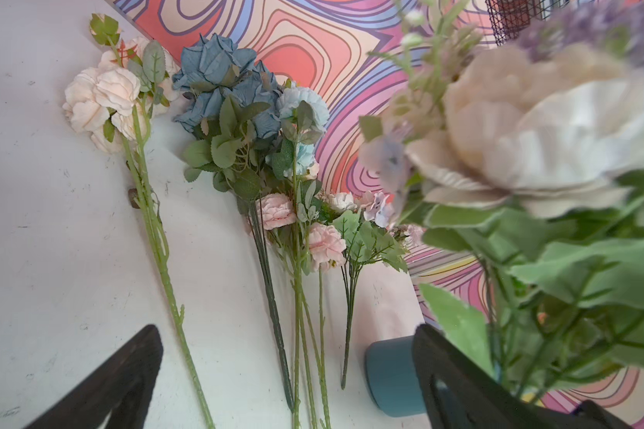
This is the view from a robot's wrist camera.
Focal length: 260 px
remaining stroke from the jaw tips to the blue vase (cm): 19.0
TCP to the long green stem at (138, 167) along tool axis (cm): 17.2
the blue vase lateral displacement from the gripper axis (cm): right by 16.2
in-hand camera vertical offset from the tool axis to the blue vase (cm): down by 30.7
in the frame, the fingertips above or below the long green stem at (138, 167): below
